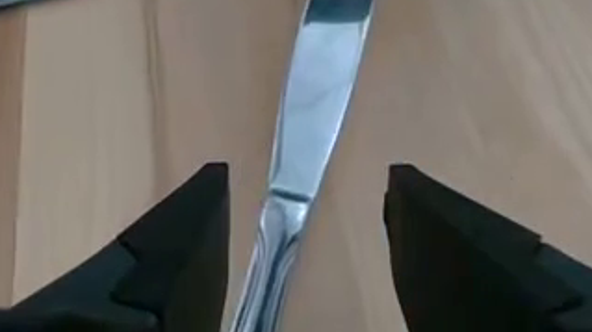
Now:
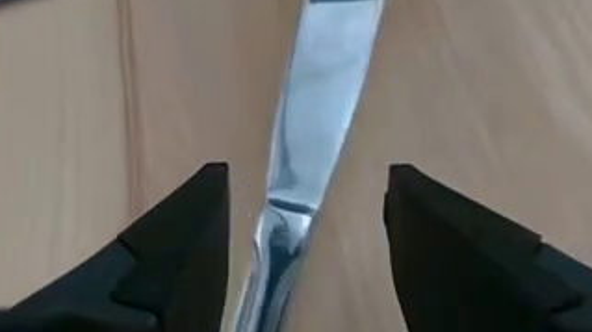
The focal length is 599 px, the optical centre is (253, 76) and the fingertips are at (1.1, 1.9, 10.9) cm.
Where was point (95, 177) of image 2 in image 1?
[124, 169]
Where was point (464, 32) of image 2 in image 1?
[457, 42]
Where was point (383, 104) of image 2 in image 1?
[381, 107]
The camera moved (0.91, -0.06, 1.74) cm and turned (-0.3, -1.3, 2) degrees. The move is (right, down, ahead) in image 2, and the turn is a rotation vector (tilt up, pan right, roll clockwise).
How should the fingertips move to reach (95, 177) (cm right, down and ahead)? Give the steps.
In image 1: (124, 169)
Lens distortion: small
Corrected for the turn = (124, 169) rotated by (0.3, 1.3, -2) degrees = (141, 170)
Parallax in x = 141 - 95 = 46 px
Pixels from centre = 141 - 253 = -112 px
Depth = (focal length * move right - pixels from centre * move ahead) / parallax = (599 * 0.91 - (-112) * 1.74) / 46 = (545.09 - (-194.88)) / 46 = 739.97 / 46 = 16.1 cm
Right of the camera = (x - centre x) * depth / focal length = (95 - 253) * 16.1 / 599 = -4.2 cm
Down from the camera = (y - centre y) * depth / focal length = (177 - 76) * 16.1 / 599 = 2.7 cm
From the fingertips = (right, down, depth) - fingertips = (-4.2, 2.7, 16.1) - (1.1, 1.9, 10.9) = (-5.3, 0.8, 5.2) cm
Between the fingers? no
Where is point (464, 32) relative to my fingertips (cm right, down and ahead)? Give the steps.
In image 1: (457, 42)
Lens distortion: small
Corrected for the turn = (457, 42) rotated by (0.3, 1.3, -2) degrees = (471, 31)
Parallax in x = 471 - 464 = 7 px, too small to triangulate
Depth by eye ≈ 17.3 cm
Right of the camera = (x - centre x) * depth / focal length = (464 - 253) * 17.3 / 599 = 6.1 cm
Down from the camera = (y - centre y) * depth / focal length = (32 - 76) * 17.3 / 599 = -1.3 cm
From the fingertips = (right, down, depth) - fingertips = (6.1, -1.3, 17.3) - (1.1, 1.9, 10.9) = (5.0, -3.2, 6.4) cm
Between the fingers? no
